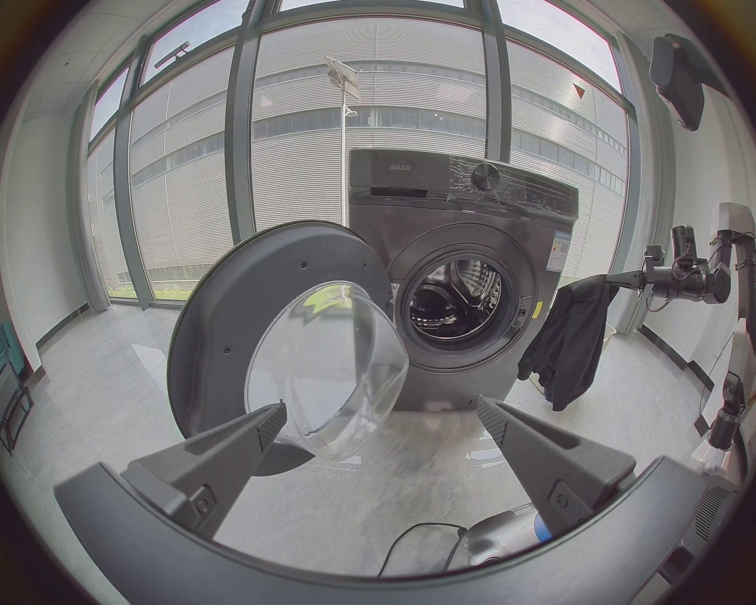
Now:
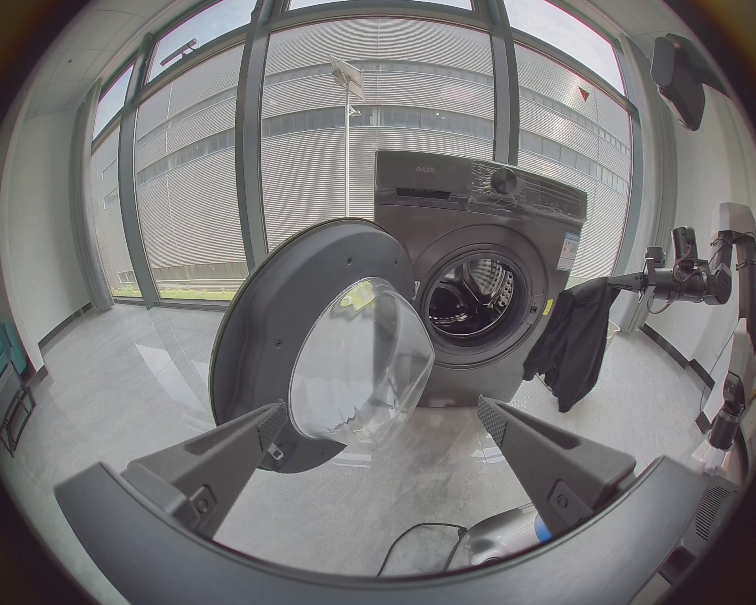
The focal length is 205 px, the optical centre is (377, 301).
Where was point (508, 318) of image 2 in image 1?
[496, 321]
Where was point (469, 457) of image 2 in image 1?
[455, 463]
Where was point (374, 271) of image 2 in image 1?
[337, 274]
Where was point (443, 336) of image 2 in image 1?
[428, 340]
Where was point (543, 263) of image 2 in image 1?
[530, 264]
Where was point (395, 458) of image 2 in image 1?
[378, 463]
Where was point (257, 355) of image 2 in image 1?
[207, 361]
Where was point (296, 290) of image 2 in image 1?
[243, 296]
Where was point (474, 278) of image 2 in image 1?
[463, 279]
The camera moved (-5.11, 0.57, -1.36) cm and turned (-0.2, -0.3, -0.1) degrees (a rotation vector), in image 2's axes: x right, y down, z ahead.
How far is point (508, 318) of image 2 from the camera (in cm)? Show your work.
In image 1: (496, 321)
Lens distortion: too large to triangulate
Depth ≈ 58.1 cm
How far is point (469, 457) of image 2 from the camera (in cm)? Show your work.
In image 1: (455, 463)
Lens distortion: too large to triangulate
Depth ≈ 55.4 cm
